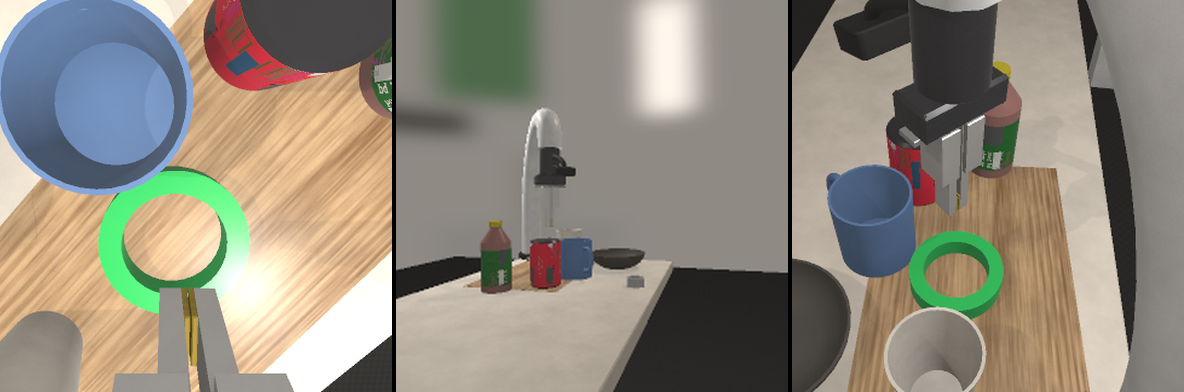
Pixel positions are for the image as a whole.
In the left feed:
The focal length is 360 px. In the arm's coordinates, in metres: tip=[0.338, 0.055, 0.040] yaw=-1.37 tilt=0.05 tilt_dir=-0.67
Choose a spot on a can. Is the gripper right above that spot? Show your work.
Can: pixel (294, 37)
Going straight down, the gripper lands at: (170, 223)
Error right in the image: about 0.045 m
Error up in the image: about 0.112 m
Image right, in the arm's axes = (cos(yaw), sin(yaw)) = (cos(-1.37), sin(-1.37)) = (0.199, -0.980)
Image up, in the arm's axes = (-sin(yaw), cos(yaw)) = (0.980, 0.199)
Move = error right * image right + error up * image up = 0.045 * (0.199, -0.980) + 0.112 * (0.980, 0.199) = (0.119, -0.022) m
New position = tip + move = (0.338, 0.055) + (0.119, -0.022) = (0.457, 0.033) m
Length of the move = sqrt(0.119^2 + (-0.022)^2) = 0.121 m
Lined up (within 0.02 m)? 0.121 >= 0.02, so no
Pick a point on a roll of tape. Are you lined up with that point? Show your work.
Roll of tape: pixel (210, 276)
Going straight down, the gripper lands at: (170, 223)
Error right in the image: about 0.029 m
Error up in the image: about -0.036 m
Image right, in the arm's axes = (cos(yaw), sin(yaw)) = (cos(-1.37), sin(-1.37)) = (0.199, -0.980)
Image up, in the arm's axes = (-sin(yaw), cos(yaw)) = (0.980, 0.199)
Move = error right * image right + error up * image up = 0.029 * (0.199, -0.980) + (-0.036) * (0.980, 0.199) = (-0.030, -0.036) m
New position = tip + move = (0.338, 0.055) + (-0.030, -0.036) = (0.308, 0.019) m
Length of the move = sqrt((-0.030)^2 + (-0.036)^2) = 0.047 m
Lined up (within 0.02 m)? 0.047 >= 0.02, so no
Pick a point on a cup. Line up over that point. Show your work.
Cup: pixel (32, 358)
Going straight down, the gripper lands at: (170, 223)
Error right in the image: about -0.088 m
Error up in the image: about -0.067 m
Image right, in the arm's axes = (cos(yaw), sin(yaw)) = (cos(-1.37), sin(-1.37)) = (0.199, -0.980)
Image up, in the arm's axes = (-sin(yaw), cos(yaw)) = (0.980, 0.199)
Move = error right * image right + error up * image up = -0.088 * (0.199, -0.980) + (-0.067) * (0.980, 0.199) = (-0.083, 0.073) m
New position = tip + move = (0.338, 0.055) + (-0.083, 0.073) = (0.255, 0.128) m
Length of the move = sqrt((-0.083)^2 + 0.073^2) = 0.111 m
Lined up before the move (within 0.02 m)? 0.111 >= 0.02, so no
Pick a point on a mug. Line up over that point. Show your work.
Mug: pixel (94, 94)
Going straight down, the gripper lands at: (170, 223)
Error right in the image: about -0.054 m
Error up in the image: about 0.096 m
Image right, in the arm's axes = (cos(yaw), sin(yaw)) = (cos(-1.37), sin(-1.37)) = (0.199, -0.980)
Image up, in the arm's axes = (-sin(yaw), cos(yaw)) = (0.980, 0.199)
Move = error right * image right + error up * image up = -0.054 * (0.199, -0.980) + 0.096 * (0.980, 0.199) = (0.083, 0.072) m
New position = tip + move = (0.338, 0.055) + (0.083, 0.072) = (0.421, 0.127) m
Length of the move = sqrt(0.083^2 + 0.072^2) = 0.110 m
Lined up before the move (within 0.02 m)? 0.110 >= 0.02, so no
